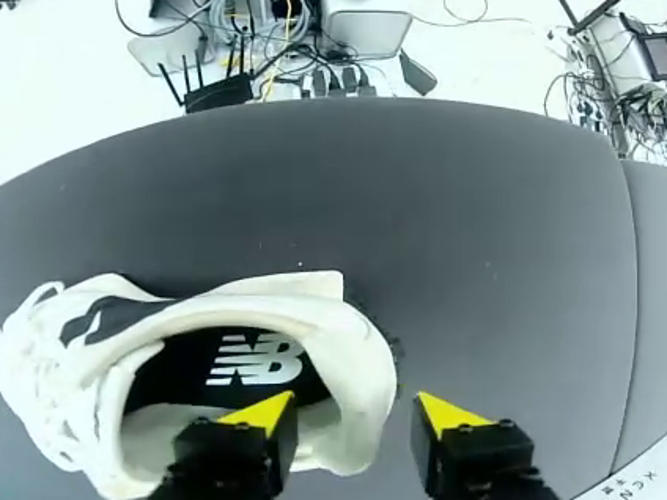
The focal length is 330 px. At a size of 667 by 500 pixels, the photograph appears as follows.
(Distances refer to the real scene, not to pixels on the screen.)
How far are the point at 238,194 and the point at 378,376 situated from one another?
0.153m

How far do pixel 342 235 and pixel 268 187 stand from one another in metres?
0.056

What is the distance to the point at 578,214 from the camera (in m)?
0.224

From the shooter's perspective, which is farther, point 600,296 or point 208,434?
point 600,296

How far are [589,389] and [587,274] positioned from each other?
110mm

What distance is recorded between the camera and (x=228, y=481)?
6.3 centimetres

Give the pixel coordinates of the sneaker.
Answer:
[156, 365]

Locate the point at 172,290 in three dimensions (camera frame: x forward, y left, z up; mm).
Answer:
(201, 107, -25)

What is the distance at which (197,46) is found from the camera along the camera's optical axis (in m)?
0.745

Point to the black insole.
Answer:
[252, 362]

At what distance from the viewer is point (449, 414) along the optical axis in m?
0.092

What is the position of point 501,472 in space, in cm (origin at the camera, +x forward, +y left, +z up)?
(6.3, -4.3, -5.7)

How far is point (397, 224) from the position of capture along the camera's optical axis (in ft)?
0.697

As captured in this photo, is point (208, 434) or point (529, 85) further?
point (529, 85)

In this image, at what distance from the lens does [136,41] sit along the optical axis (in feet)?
2.071

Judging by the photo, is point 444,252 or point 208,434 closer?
point 208,434

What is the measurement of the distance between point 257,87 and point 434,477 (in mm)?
979

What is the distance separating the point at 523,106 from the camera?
104.8 centimetres

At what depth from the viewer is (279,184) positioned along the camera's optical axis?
20.9 cm
